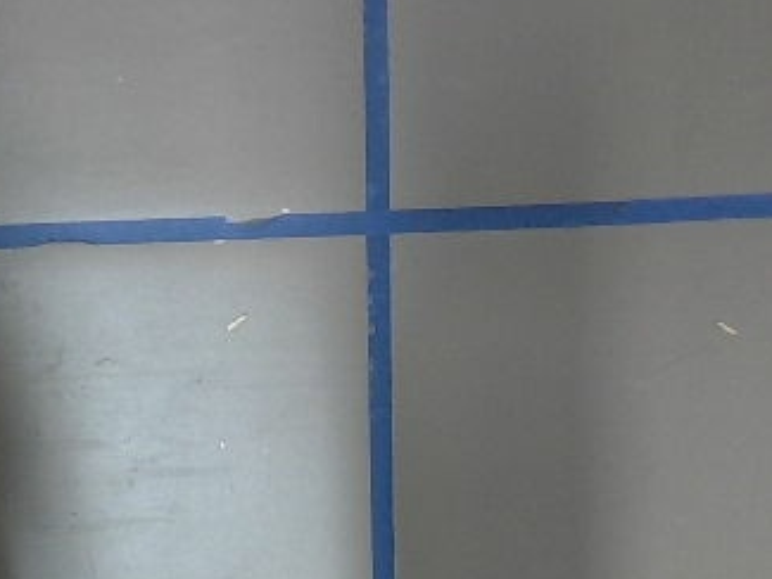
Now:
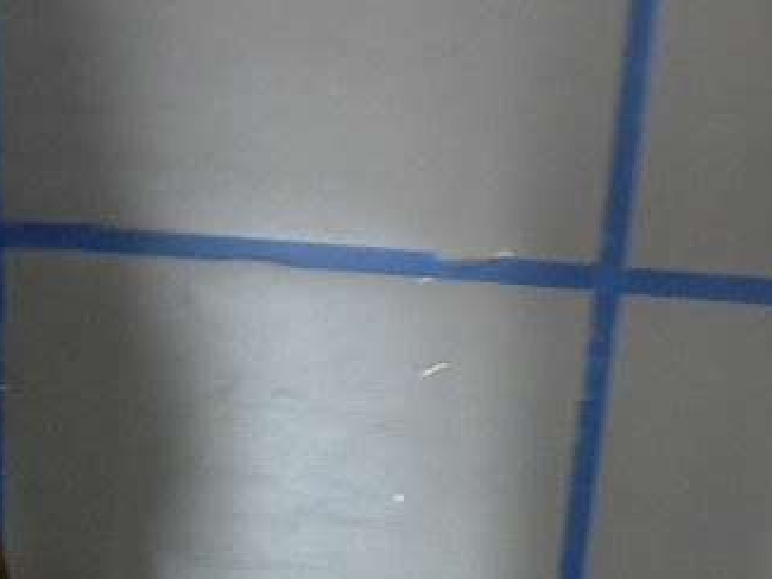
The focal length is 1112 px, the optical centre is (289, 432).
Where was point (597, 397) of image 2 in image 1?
[383, 331]
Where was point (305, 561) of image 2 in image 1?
[146, 515]
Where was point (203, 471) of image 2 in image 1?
[41, 443]
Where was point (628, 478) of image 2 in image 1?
[420, 400]
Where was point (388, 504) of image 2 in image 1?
[213, 452]
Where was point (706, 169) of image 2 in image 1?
[446, 119]
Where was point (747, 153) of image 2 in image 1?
[478, 102]
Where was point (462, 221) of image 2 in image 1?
[243, 188]
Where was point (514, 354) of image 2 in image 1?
[305, 302]
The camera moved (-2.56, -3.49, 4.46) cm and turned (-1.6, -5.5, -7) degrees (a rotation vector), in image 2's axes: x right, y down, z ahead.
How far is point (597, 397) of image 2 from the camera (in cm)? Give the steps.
In image 1: (383, 331)
Lens distortion: small
With the camera's turn undone = (383, 331) rotated by (1.6, 5.5, 7) degrees = (506, 317)
Parallax in x = 506 - 597 = -91 px
Pixels from centre = 506 - 289 = 217 px
Depth = (focal length * move right - pixels from centre * move ahead) / parallax = (1112 * (-2.56) - 217 * 4.46) / (-91) = (-2846.72 - 967.82) / (-91) = -3814.54 / (-91) = 41.9 cm
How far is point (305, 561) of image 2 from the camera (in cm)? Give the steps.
In image 1: (146, 515)
Lens distortion: small
With the camera's turn undone = (146, 515) rotated by (1.6, 5.5, 7) degrees = (246, 472)
Parallax in y = 472 - 561 = -89 px
Pixels from centre = 472 - 432 = 40 px
Depth = (focal length * move down - pixels from centre * move ahead) / parallax = (1112 * (-3.49) - 40 * 4.46) / (-89) = (-3880.88 - 178.4) / (-89) = -4059.28 / (-89) = 45.6 cm
